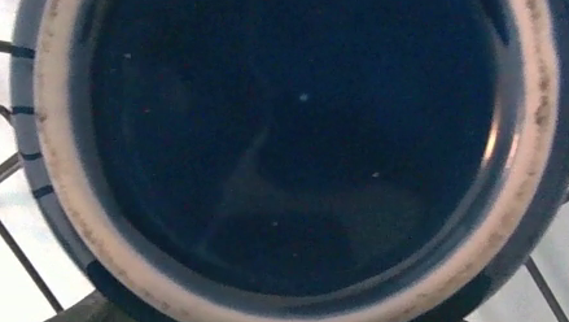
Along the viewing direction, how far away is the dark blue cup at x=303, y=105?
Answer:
About 8.6 cm.
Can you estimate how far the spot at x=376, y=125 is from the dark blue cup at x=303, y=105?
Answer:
About 1.1 cm.
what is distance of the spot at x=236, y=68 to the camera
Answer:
About 8.5 cm.
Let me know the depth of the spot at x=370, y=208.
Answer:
About 8.4 cm.
